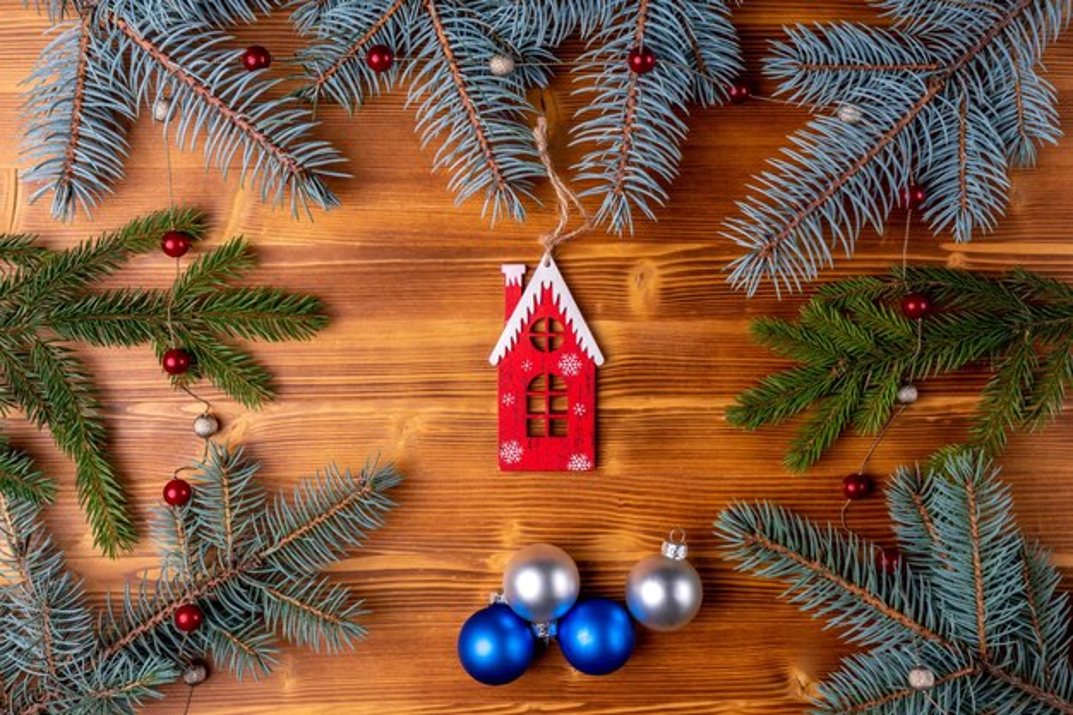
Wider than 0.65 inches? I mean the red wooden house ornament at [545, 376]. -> yes
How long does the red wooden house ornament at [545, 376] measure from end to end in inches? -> 3.6 inches
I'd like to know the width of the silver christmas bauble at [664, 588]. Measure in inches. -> 1.3 inches
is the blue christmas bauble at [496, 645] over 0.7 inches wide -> yes
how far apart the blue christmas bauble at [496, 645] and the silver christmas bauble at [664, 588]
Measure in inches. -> 2.9 inches
